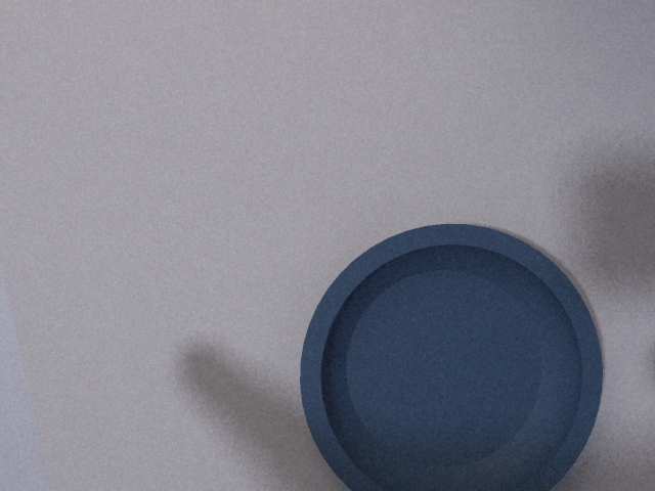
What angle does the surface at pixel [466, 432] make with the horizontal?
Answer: 0 degrees
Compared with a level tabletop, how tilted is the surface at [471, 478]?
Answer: 42 degrees
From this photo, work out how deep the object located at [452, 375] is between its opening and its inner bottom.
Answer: 1cm
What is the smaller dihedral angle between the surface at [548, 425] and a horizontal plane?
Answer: 46 degrees
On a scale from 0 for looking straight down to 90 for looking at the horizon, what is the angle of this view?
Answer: 2 degrees
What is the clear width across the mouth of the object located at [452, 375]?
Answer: 6cm
